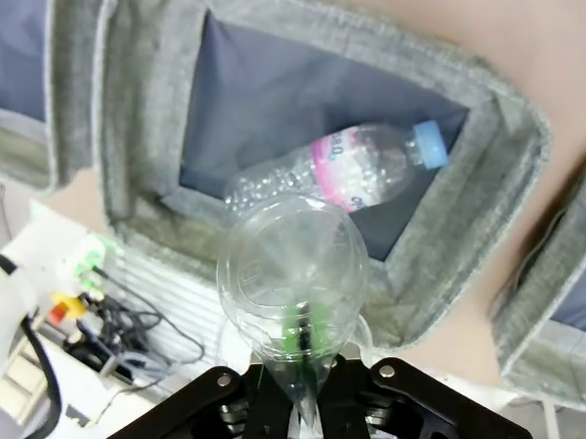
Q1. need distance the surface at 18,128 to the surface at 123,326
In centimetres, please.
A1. Just about 53.1 centimetres.

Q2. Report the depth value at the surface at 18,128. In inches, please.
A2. It's about 13.6 inches away.

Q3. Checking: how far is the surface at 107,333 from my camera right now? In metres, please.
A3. The depth is 0.769 metres.

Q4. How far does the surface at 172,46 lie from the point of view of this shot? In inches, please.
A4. Maybe 10.0 inches.

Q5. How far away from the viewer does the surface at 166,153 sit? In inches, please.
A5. Somewhere near 12.3 inches.

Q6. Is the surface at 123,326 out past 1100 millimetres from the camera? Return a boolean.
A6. false

